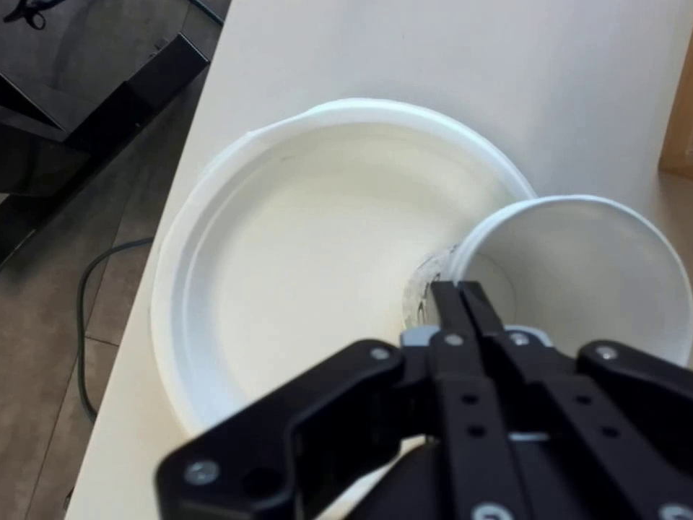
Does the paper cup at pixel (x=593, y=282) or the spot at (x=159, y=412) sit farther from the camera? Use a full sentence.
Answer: Depth comparison of the paper cup at pixel (x=593, y=282) and the spot at (x=159, y=412): the farther is the spot at (x=159, y=412).
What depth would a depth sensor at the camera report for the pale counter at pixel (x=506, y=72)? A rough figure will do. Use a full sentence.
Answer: In this image, the depth of the pale counter at pixel (x=506, y=72) is roughly 30cm.
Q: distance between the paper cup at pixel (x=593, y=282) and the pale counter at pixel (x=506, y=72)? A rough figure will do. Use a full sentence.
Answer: The paper cup at pixel (x=593, y=282) and the pale counter at pixel (x=506, y=72) sit about 15cm from each other.
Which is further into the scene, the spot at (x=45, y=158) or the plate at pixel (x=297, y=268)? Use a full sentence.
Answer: Of the pair the spot at (x=45, y=158) and the plate at pixel (x=297, y=268), the one farther out is the spot at (x=45, y=158).
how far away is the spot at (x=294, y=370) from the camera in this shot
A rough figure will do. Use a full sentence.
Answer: The range from the camera to the spot at (x=294, y=370) is 29cm.
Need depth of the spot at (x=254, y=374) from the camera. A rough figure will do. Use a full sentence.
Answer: From where the picture was taken, the spot at (x=254, y=374) is about 29cm away.
